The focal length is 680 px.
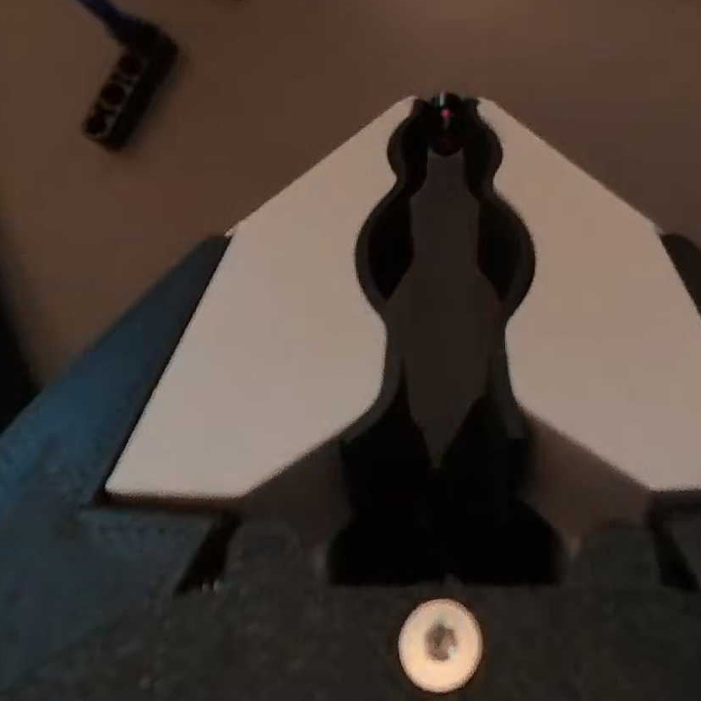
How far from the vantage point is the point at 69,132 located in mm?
169

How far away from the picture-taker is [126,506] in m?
0.07

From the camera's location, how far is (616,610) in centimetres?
5.6

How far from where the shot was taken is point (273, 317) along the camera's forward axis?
0.09 metres

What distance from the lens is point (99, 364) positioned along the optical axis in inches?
3.33

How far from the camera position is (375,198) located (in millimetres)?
101
